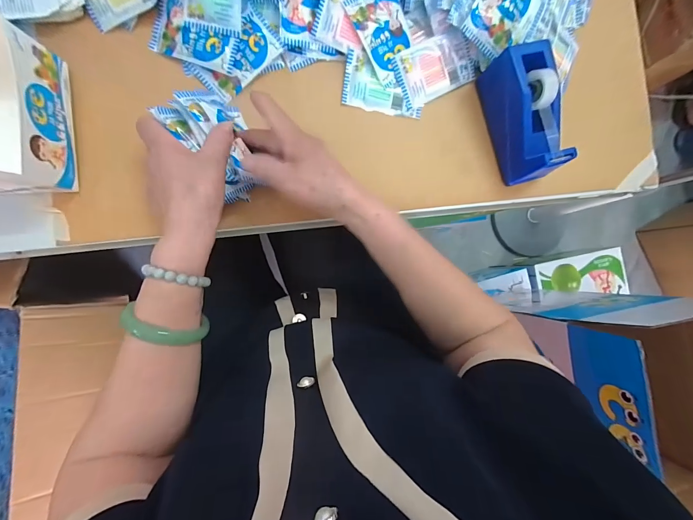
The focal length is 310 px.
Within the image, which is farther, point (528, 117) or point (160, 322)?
point (528, 117)

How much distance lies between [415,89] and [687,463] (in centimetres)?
75.7

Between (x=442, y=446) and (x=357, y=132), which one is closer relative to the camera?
(x=442, y=446)

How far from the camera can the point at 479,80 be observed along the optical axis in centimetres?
40.8

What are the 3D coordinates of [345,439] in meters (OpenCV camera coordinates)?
(-0.001, 0.131, 0.225)

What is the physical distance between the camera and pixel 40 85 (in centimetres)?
29.6

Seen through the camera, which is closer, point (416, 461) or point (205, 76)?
point (416, 461)

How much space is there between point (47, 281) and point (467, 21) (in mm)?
904

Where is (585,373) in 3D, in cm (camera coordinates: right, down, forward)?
(35.0, 16.6, 44.8)

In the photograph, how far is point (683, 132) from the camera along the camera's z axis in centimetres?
120.5

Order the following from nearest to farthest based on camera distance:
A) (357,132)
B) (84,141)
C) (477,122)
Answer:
(84,141) → (477,122) → (357,132)

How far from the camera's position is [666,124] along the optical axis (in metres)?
1.212

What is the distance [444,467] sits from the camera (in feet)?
0.661

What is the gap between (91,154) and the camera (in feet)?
1.143

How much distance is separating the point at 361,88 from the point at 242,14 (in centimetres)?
15.6

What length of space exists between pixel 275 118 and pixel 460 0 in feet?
0.918

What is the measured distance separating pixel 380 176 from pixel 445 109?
139mm

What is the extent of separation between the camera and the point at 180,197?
10.74 inches

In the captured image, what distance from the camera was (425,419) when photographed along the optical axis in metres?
0.241

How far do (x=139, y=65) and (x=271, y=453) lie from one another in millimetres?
449

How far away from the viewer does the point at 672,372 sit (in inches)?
20.89

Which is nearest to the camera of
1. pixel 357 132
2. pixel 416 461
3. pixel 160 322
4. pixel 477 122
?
pixel 416 461

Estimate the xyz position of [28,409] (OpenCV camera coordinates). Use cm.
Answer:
(-44.1, 20.8, 42.6)
